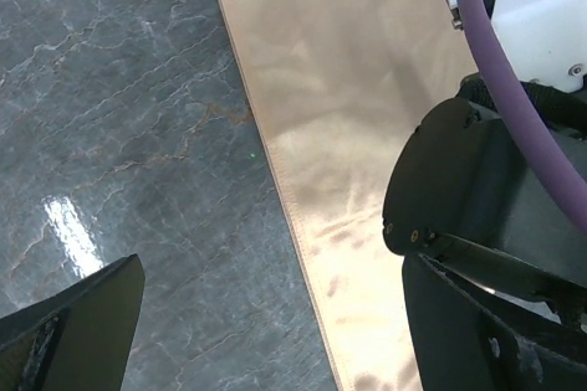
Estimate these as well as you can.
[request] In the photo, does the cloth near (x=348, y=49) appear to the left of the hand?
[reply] No
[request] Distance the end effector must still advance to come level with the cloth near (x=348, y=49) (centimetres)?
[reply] That'd be 21.4 cm.
